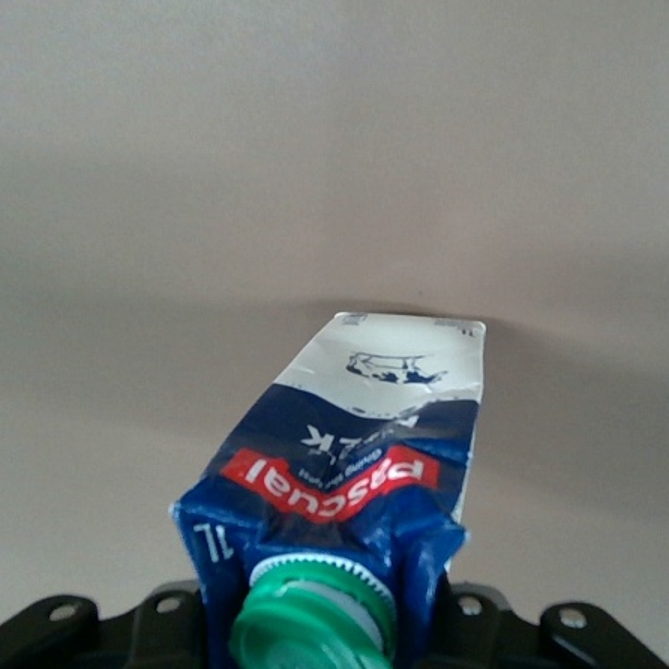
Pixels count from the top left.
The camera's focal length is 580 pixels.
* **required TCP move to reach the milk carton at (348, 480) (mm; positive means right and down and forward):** [3, -34, -31]
